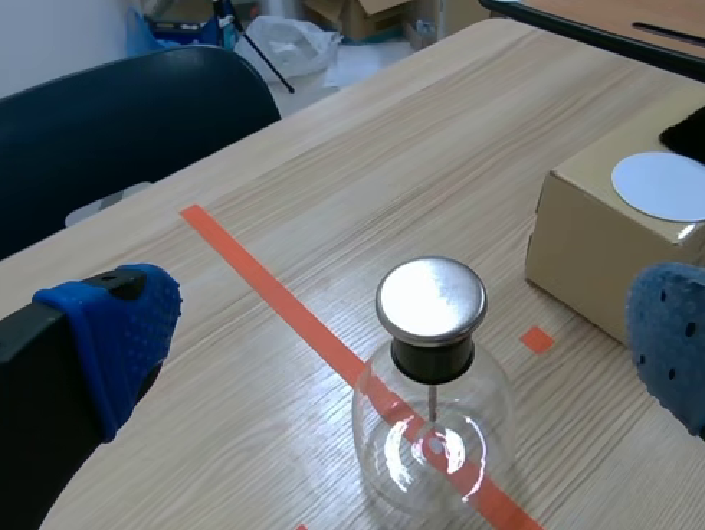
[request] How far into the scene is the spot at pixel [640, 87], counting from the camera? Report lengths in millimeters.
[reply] 632 mm.
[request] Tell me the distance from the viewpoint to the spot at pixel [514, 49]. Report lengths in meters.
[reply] 0.718 m.
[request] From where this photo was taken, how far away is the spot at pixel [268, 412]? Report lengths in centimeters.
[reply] 38.8 cm.
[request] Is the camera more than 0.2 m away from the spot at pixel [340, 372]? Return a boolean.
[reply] True
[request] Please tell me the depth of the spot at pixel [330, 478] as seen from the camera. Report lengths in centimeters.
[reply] 35.2 cm.
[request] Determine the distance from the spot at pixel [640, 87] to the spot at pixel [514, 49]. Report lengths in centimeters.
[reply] 16.5 cm.
